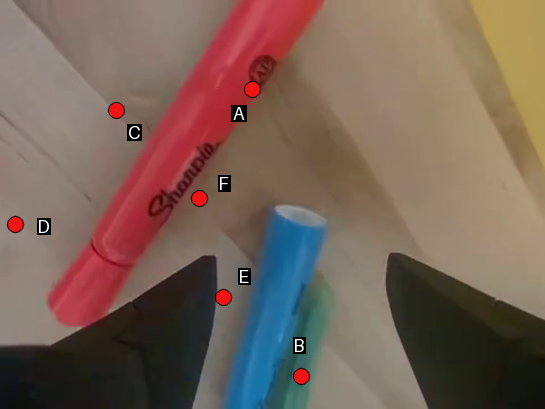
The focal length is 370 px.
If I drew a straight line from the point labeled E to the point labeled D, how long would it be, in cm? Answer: ~7.1 centimetres
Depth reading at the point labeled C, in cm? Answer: ~10.8 centimetres
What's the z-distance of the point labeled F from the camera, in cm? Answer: ~12.0 centimetres
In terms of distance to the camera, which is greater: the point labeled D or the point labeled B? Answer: The point labeled B
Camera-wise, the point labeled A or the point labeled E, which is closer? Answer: The point labeled A
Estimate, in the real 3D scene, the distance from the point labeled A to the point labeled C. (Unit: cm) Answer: ~4.3 centimetres
